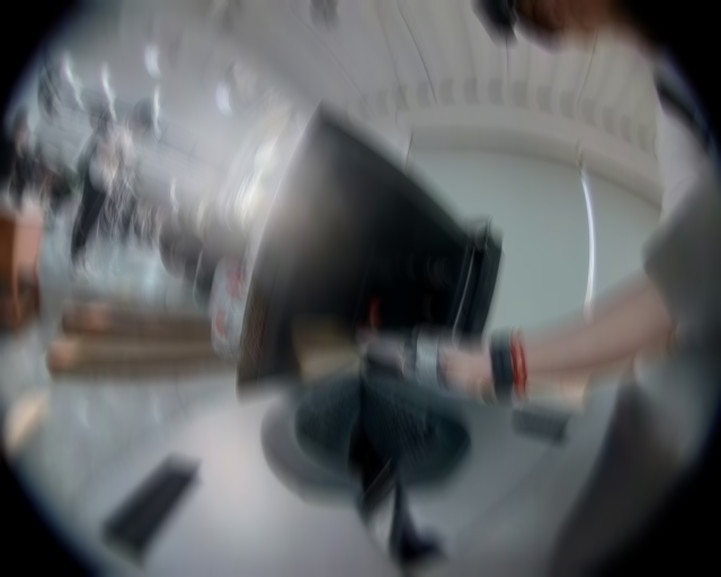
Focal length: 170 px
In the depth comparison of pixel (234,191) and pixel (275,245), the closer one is pixel (275,245).
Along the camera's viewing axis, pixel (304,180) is 6.9 inches out.
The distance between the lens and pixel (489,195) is 54.5 inches.
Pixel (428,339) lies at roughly 9.9 inches from the camera.
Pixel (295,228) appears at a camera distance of 7.3 inches.
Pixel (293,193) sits 6.8 inches from the camera.
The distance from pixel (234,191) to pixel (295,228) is 193.5 inches.
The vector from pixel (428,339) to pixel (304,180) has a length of 11.0 inches.
